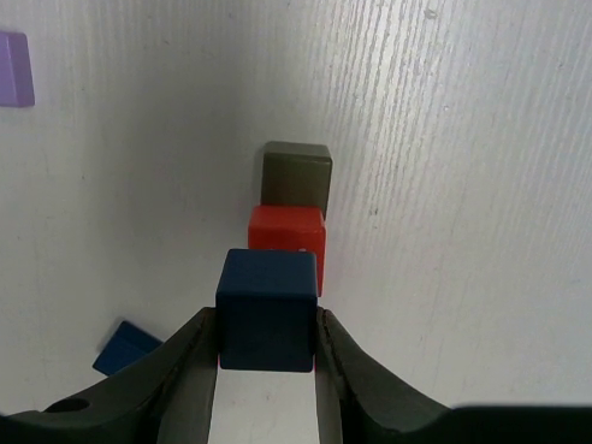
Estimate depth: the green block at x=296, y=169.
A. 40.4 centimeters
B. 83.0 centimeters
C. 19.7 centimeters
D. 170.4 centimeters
C.
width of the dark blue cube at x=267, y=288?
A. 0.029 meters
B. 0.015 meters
A.
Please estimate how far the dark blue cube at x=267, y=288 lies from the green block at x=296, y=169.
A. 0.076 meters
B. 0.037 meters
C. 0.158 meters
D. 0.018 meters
A.
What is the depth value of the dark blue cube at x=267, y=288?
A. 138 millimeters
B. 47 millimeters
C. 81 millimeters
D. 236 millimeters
A.
